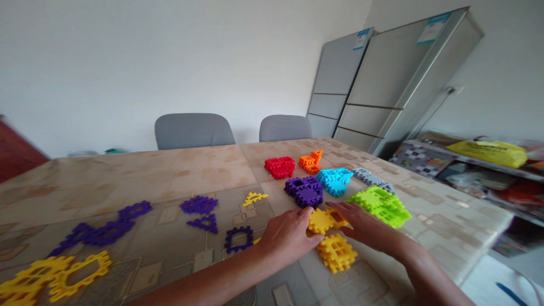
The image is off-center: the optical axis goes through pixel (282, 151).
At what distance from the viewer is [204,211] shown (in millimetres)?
324

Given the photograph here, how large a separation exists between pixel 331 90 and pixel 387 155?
4.357ft

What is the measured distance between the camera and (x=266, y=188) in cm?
41.9

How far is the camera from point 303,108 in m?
1.99

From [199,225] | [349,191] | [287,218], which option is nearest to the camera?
[287,218]

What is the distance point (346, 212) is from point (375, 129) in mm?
1323

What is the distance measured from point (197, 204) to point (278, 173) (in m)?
0.25

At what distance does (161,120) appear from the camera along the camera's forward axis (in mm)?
801

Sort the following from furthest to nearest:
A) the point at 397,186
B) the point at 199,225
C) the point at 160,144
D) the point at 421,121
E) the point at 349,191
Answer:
the point at 421,121
the point at 160,144
the point at 397,186
the point at 349,191
the point at 199,225

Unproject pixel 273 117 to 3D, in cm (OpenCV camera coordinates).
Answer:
(-6.1, -31.8, 94.9)

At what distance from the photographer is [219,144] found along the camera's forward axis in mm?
909

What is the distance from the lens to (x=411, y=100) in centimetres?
105.0

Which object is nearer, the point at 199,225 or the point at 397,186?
the point at 199,225

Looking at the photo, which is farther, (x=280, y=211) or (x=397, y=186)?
(x=397, y=186)

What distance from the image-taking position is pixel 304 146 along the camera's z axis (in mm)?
775

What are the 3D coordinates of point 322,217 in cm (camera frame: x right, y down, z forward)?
(8.9, 19.7, 29.8)

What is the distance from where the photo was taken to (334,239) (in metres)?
0.26

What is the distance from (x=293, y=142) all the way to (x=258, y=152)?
267 millimetres

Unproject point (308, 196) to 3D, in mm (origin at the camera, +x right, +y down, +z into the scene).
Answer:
(68, 154, 344)

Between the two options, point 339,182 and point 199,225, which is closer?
point 199,225

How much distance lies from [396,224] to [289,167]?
1.110 ft

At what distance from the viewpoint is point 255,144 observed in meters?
0.77

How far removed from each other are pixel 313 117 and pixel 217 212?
6.227ft
